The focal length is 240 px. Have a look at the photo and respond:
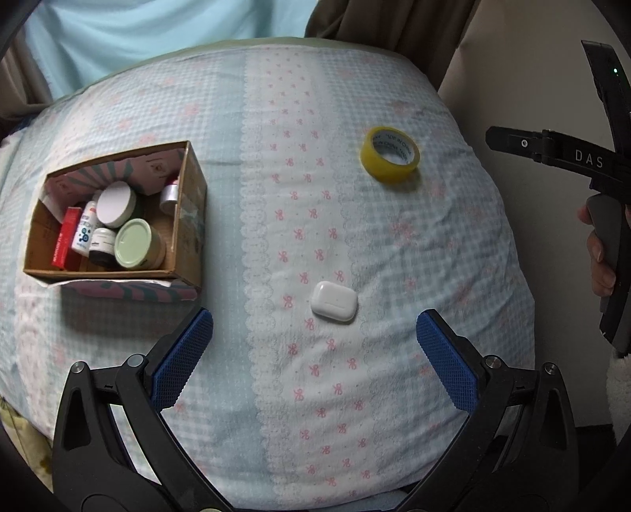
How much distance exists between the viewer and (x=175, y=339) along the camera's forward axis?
8.1 cm

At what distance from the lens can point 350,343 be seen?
11.12 inches

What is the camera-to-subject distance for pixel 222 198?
1.095 feet

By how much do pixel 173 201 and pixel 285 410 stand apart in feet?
0.971

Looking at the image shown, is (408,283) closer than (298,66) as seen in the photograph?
Yes

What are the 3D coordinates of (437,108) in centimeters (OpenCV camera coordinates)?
(30.7, -33.4, 48.3)

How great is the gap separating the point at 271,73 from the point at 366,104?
22.2 cm

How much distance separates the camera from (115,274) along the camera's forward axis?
185 mm

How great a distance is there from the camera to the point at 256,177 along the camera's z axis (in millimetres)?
350

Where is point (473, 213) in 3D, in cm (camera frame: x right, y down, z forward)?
(28.9, -5.2, 37.4)

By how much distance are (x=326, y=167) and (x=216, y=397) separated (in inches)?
14.34

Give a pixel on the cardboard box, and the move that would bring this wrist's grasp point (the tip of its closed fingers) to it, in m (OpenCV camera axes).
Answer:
(189, 221), offset (-0.145, -0.058, 0.123)

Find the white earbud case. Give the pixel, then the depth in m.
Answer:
(334, 302), 0.291 m

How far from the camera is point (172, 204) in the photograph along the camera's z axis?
279 millimetres

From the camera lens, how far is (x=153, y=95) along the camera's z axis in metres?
0.389

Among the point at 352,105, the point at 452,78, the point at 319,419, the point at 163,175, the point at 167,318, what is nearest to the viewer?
the point at 319,419

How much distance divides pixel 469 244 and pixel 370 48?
2.079ft

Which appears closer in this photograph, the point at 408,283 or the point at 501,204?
the point at 408,283

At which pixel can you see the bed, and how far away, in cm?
(434, 244), 34.4 cm

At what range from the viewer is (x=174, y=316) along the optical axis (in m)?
0.266
